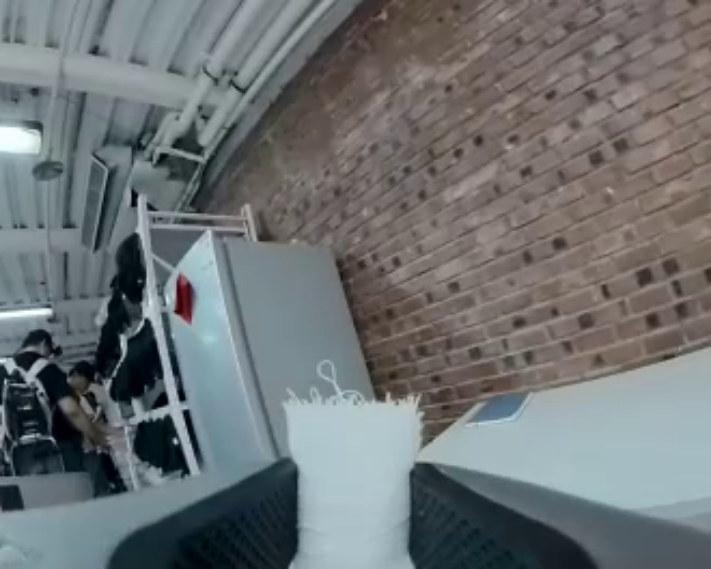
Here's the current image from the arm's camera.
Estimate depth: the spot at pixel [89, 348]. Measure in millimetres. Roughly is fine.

4774 mm.

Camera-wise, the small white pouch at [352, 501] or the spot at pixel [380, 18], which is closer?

The small white pouch at [352, 501].

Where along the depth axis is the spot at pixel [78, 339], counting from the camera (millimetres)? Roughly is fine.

4649 mm.

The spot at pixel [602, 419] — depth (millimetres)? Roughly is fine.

548 mm.

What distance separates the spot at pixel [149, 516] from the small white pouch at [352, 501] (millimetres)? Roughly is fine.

62 mm.

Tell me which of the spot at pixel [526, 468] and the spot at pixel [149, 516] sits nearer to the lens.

The spot at pixel [149, 516].

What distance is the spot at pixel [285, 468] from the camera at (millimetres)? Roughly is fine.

98 mm.

